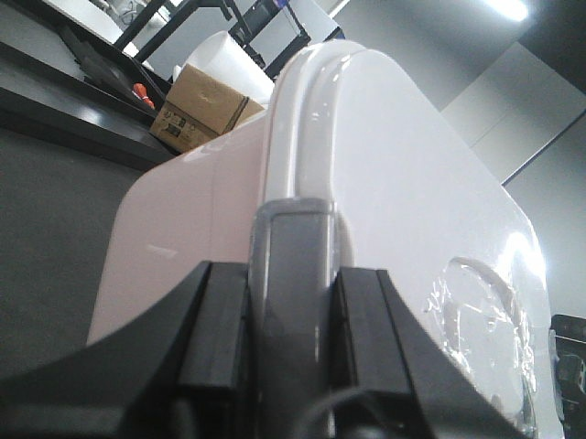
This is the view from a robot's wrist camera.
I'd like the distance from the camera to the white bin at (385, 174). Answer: Around 16.4 cm
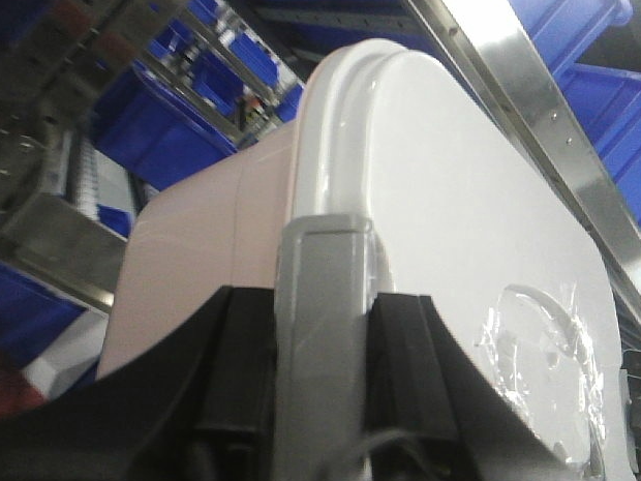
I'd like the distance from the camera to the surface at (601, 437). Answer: Around 25.2 cm
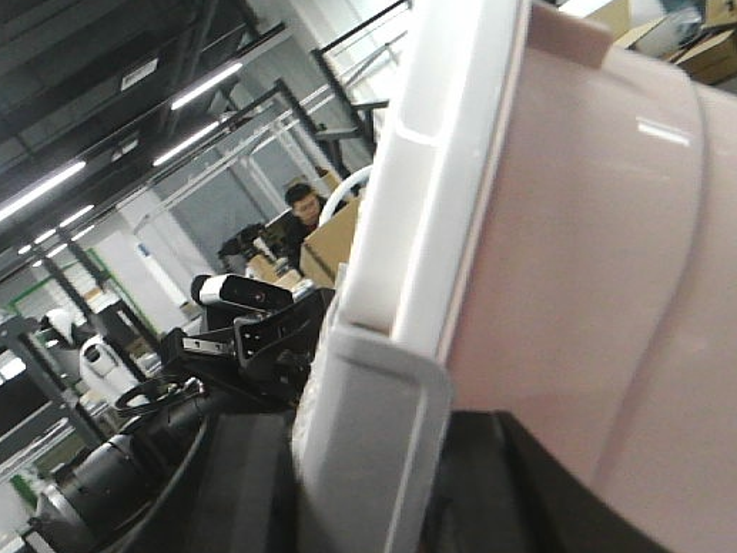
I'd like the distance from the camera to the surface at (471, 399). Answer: Around 11.5 cm
